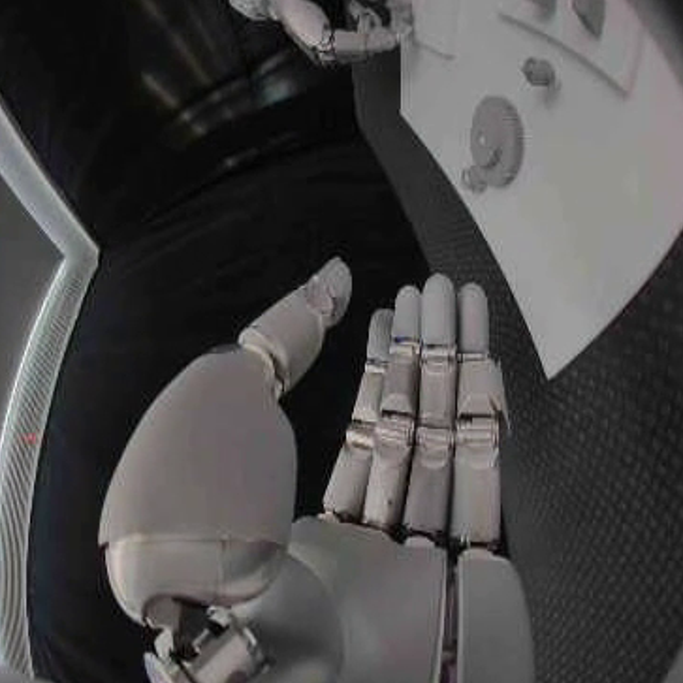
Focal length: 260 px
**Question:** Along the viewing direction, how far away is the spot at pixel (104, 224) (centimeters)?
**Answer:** 116.3 centimetres.

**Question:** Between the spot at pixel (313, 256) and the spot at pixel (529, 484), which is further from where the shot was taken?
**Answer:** Farther: the spot at pixel (313, 256)

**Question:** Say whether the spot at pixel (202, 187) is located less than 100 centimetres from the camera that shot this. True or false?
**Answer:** False

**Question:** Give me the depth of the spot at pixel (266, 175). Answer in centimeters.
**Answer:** Looks like 129.9 centimetres.

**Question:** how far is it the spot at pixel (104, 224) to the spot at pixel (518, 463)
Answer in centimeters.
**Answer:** They're about 209.7 centimetres apart.

